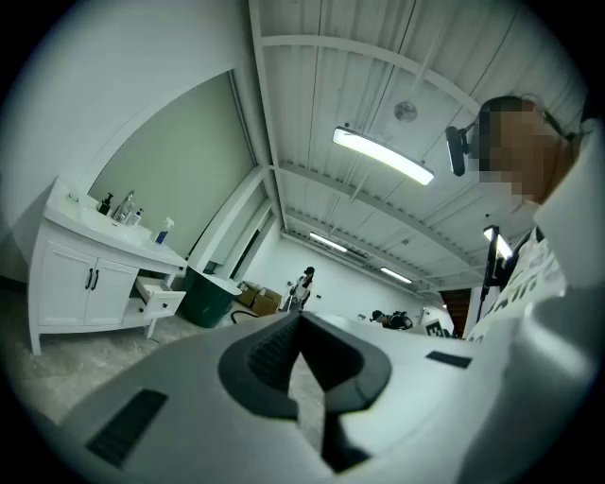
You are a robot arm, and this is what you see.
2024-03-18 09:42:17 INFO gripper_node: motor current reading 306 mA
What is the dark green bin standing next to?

The dark green bin is next to the white vanity cabinet, close to some cardboard boxes.

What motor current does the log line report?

The log line reports a motor current of 306 mA.

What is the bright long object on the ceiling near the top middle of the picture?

It is a ceiling light that is switched on.

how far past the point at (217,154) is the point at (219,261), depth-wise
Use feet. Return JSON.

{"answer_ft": 3.6}

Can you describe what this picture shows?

A fisheye view from a gripper shows a room with a white ribbed ceiling and long lights, a white sink cabinet on the left, a person with a blurred face close by on the right, and another person in the background.

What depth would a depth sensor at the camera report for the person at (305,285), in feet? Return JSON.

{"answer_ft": 9.2}

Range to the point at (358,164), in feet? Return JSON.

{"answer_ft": 6.0}

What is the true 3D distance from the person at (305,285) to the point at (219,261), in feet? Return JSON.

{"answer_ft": 5.8}

